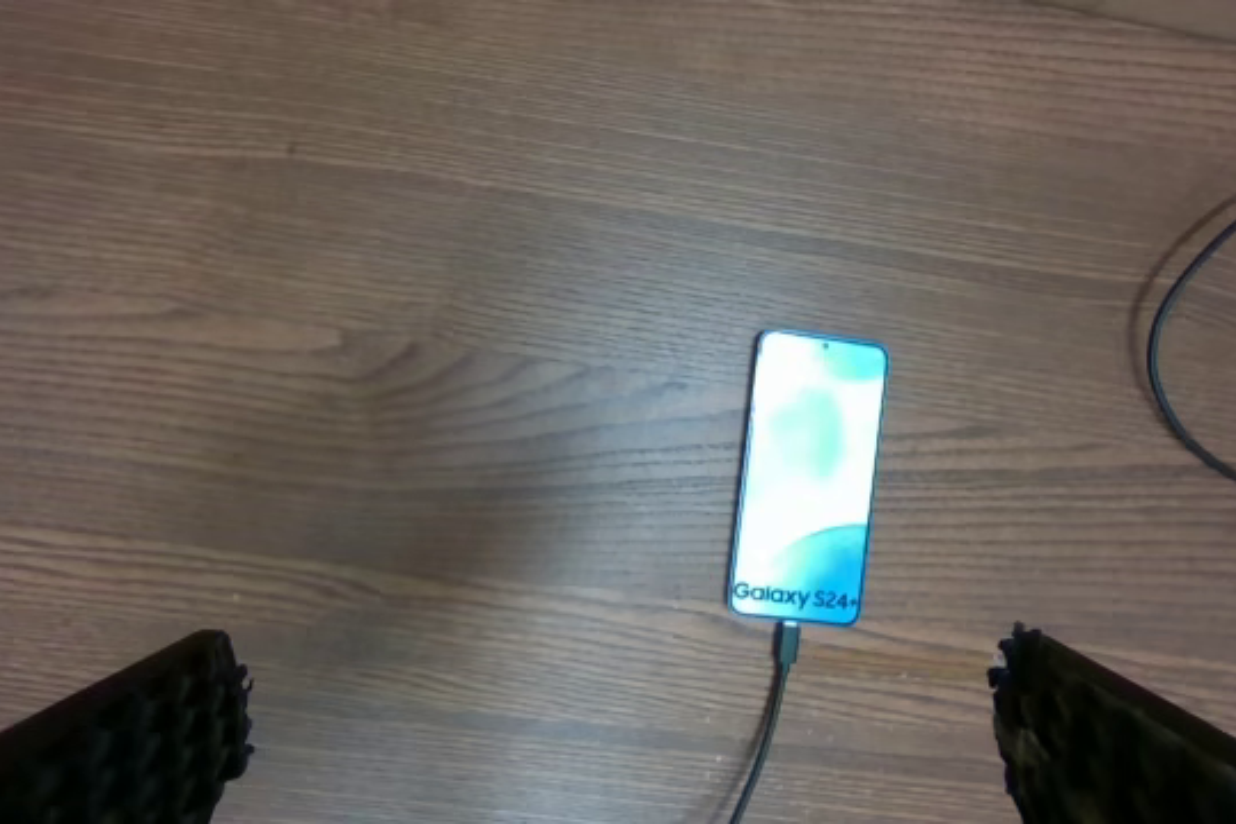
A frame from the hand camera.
Operator: How much jaw opening does the phone require?
Robot: 0.075 meters
Operator: Looking at this picture, how long is the phone?
Robot: 0.156 meters
